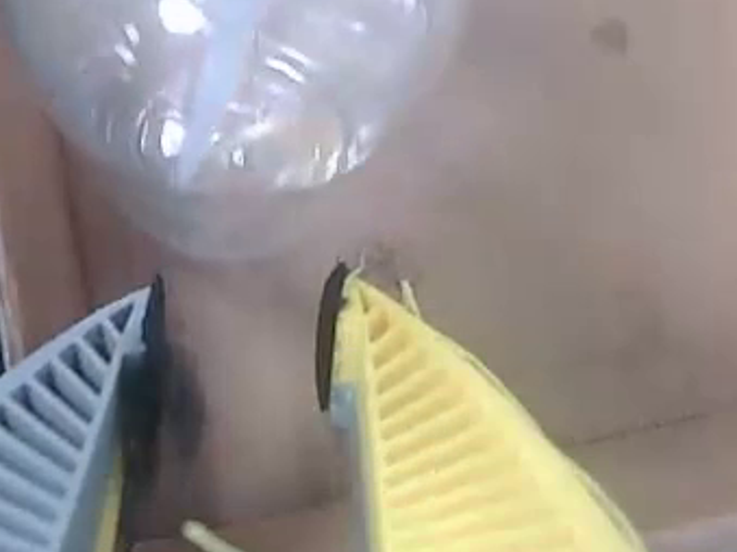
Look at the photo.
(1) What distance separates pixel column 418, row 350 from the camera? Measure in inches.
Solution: 4.7 inches
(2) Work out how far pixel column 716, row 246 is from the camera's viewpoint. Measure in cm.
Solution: 18.1 centimeters
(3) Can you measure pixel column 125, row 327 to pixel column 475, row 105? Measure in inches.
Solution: 3.3 inches
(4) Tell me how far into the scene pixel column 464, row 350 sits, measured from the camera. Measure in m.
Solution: 0.173 meters
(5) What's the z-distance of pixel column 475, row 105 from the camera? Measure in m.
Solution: 0.178 meters
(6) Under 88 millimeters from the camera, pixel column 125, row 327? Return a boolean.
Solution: False
